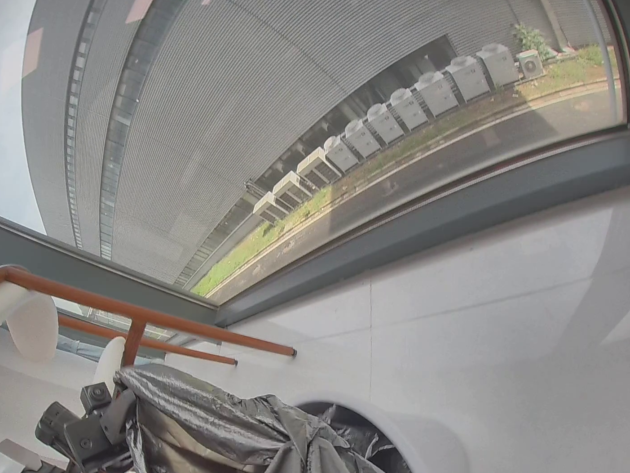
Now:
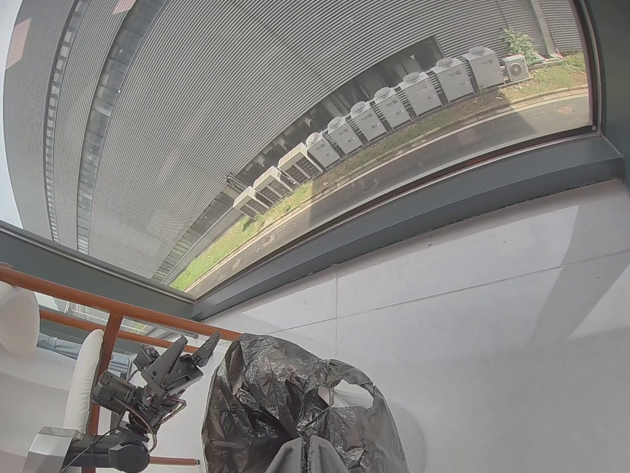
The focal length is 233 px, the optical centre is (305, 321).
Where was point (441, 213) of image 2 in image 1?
[470, 219]
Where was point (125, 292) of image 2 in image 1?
[147, 297]
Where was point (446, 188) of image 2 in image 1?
[474, 193]
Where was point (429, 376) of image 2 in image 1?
[460, 387]
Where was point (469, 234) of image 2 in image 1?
[499, 240]
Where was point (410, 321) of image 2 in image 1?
[441, 330]
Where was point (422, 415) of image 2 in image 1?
[454, 427]
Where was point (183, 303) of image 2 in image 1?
[206, 309]
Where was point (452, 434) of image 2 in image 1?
[484, 446]
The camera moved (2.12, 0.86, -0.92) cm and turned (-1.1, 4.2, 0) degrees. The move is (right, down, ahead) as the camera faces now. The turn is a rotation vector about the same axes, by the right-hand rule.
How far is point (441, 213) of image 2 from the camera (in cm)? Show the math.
Match in image 1: (470, 219)
Lens distortion: too large to triangulate
Estimated depth: about 38.0 cm
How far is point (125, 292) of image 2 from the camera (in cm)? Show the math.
Match in image 1: (147, 297)
Lens distortion: too large to triangulate
Estimated depth: about 81.7 cm
